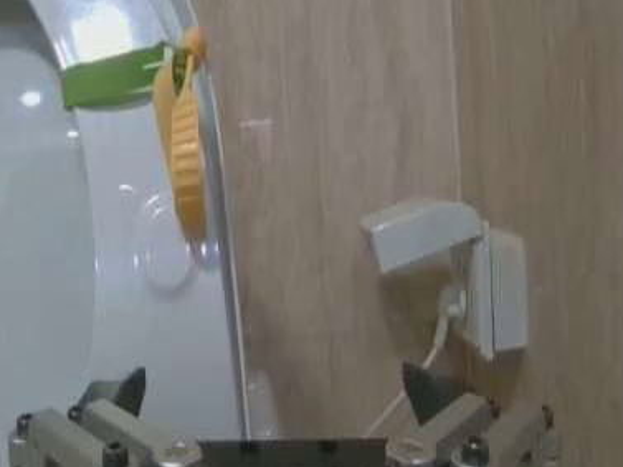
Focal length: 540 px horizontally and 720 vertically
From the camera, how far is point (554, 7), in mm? Depth: 486 mm.
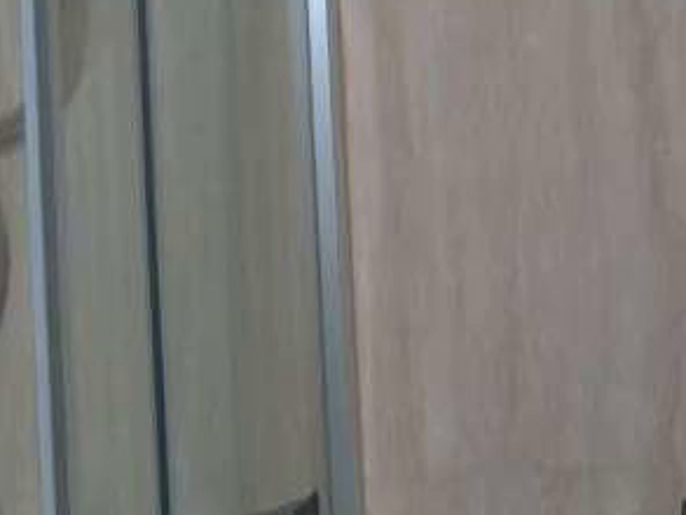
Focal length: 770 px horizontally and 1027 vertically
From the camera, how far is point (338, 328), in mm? Depth: 833 mm.
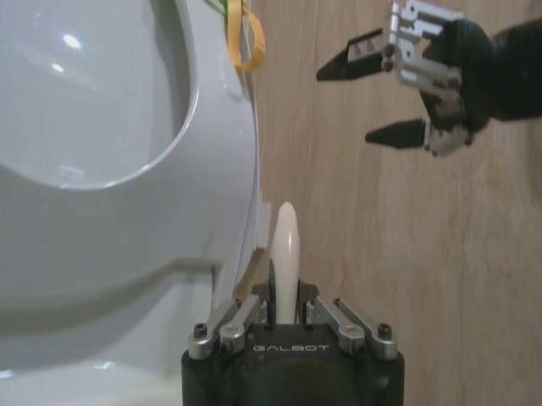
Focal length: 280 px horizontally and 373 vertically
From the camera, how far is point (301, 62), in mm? Depth: 705 mm.
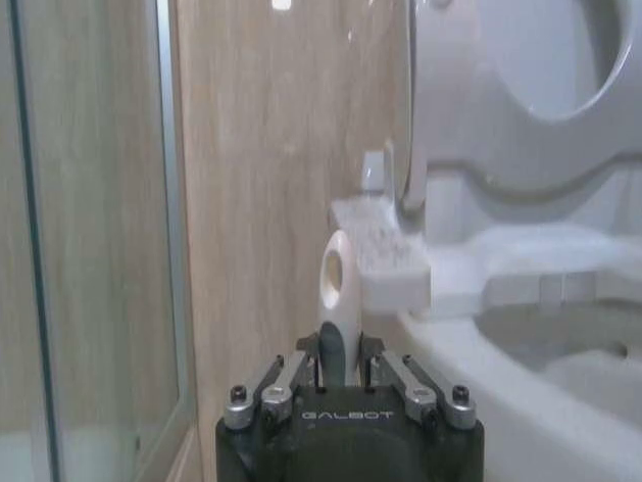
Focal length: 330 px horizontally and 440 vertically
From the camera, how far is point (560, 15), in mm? Depth: 496 mm.
